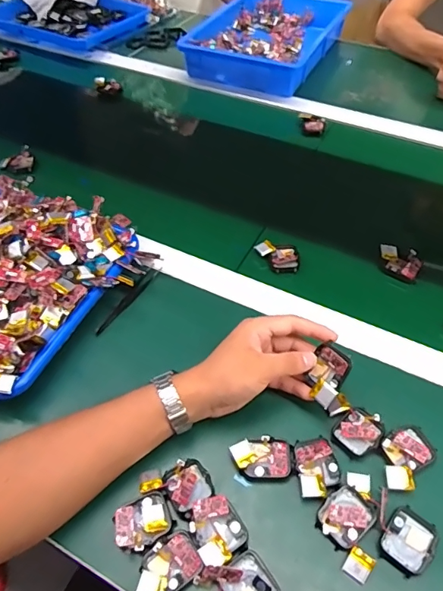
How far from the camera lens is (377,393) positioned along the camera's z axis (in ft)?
1.536

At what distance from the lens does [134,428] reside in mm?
390

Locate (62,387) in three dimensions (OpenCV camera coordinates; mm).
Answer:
(-163, 95, 465)

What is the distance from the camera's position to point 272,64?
0.778 m

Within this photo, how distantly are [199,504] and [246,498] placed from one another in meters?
0.045

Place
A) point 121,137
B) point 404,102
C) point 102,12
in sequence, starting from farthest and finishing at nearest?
point 121,137 > point 102,12 > point 404,102

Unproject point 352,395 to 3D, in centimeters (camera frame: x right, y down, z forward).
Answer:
(13.7, 10.4, 47.2)

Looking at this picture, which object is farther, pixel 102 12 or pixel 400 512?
pixel 102 12

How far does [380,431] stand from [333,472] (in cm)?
6.0

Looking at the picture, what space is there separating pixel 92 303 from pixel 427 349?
36.3cm

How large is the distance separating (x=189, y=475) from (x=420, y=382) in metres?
0.251

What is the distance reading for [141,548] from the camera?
36.4 cm

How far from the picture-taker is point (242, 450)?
40.6 cm

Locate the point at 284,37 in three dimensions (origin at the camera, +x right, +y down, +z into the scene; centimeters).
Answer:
(12.8, -52.1, 91.6)

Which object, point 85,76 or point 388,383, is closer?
point 388,383

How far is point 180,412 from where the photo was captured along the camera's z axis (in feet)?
1.294

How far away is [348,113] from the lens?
30.15 inches

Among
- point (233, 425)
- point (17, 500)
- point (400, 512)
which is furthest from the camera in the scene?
point (233, 425)

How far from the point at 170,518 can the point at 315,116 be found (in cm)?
64.9

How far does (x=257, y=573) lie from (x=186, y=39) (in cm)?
82.5

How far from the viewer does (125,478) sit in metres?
0.400

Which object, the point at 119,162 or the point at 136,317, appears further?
the point at 119,162

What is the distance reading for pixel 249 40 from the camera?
3.036ft
